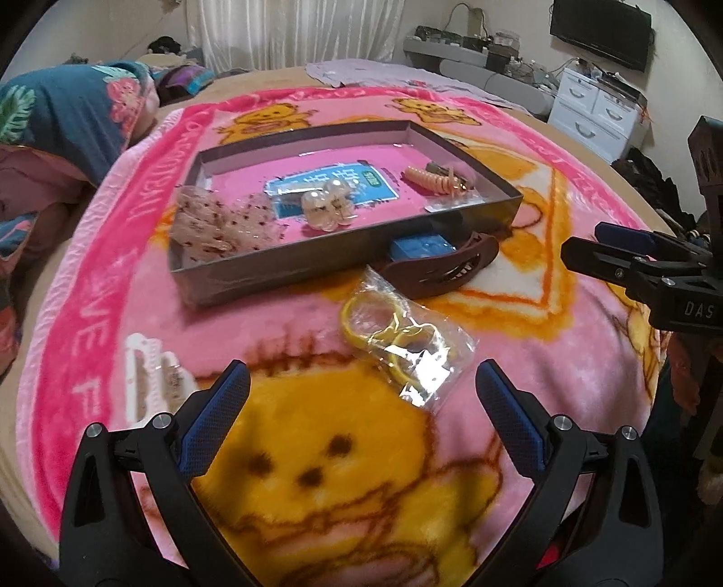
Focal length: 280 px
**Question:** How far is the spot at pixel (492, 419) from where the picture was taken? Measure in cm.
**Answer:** 9.0 cm

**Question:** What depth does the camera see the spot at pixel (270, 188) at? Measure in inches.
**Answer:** 10.8 in

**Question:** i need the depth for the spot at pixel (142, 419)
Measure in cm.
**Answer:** 9.7 cm

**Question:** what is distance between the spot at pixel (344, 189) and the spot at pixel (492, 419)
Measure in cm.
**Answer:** 18.8 cm

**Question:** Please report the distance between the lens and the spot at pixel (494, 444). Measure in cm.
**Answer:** 12.0 cm

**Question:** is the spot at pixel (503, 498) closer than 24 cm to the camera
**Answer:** Yes

